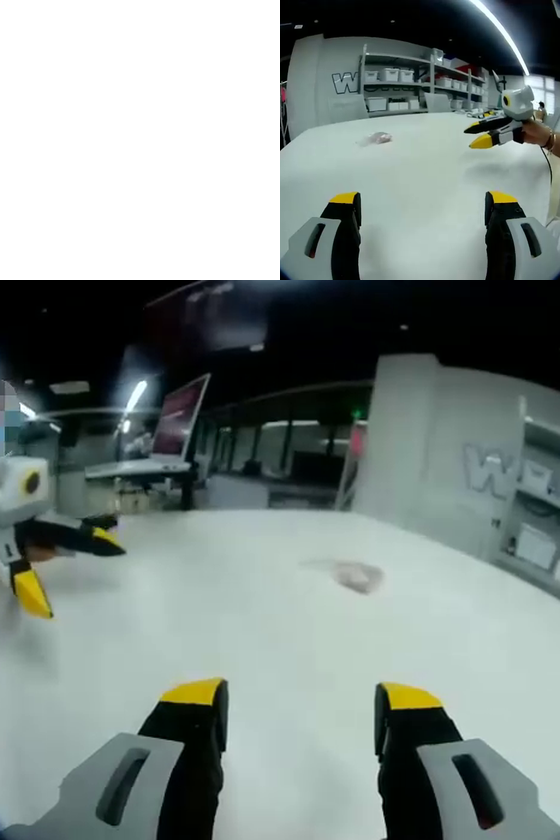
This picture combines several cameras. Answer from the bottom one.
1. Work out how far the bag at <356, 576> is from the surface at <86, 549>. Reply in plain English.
The straight-line distance between the bag at <356, 576> and the surface at <86, 549> is 407 millimeters.
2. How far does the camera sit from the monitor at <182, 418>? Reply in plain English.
The monitor at <182, 418> appears at a camera distance of 573 millimeters.
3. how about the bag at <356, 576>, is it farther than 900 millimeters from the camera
no
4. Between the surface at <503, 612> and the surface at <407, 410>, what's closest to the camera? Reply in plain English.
Of the surface at <503, 612> and the surface at <407, 410>, the shallower in depth is the surface at <503, 612>.
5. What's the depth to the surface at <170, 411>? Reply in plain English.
From the look of it, the surface at <170, 411> is 652 millimeters from the camera.
